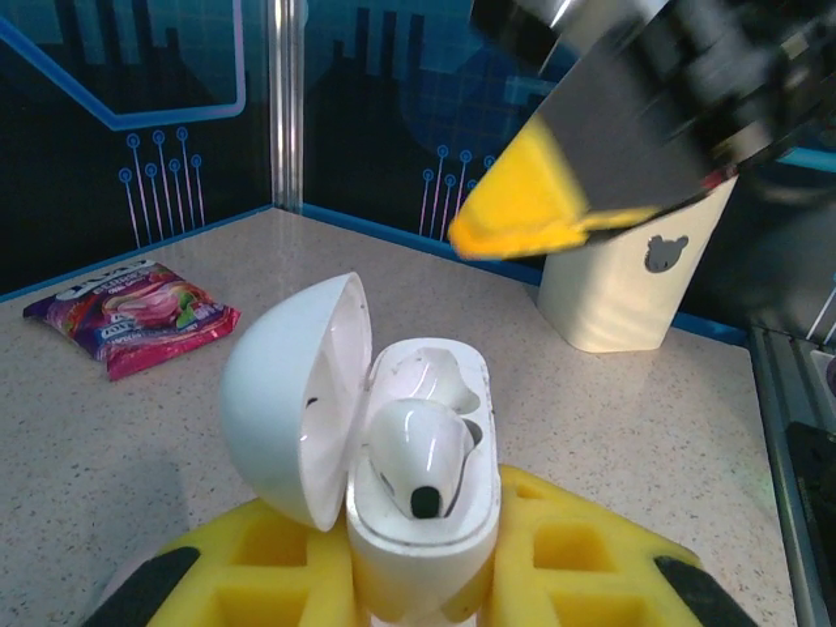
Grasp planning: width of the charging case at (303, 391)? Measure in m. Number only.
0.041
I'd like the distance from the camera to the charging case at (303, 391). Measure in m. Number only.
0.058
